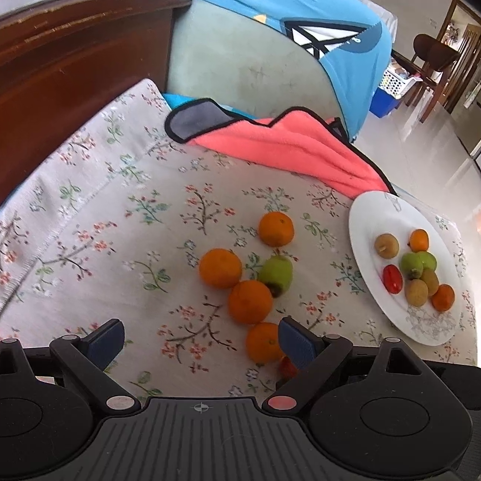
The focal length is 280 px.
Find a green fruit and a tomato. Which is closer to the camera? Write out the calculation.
Green fruit: at (276, 271), depth ≈ 20.5 cm
Tomato: at (391, 274), depth ≈ 22.8 cm
Depths: 20.5 < 22.8
Answer: green fruit
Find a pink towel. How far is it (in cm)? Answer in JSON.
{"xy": [297, 144], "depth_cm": 29.8}
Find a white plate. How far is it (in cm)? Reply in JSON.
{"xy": [375, 212], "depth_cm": 28.7}
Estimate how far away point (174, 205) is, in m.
0.254
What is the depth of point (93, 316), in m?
0.191
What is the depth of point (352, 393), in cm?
5.7
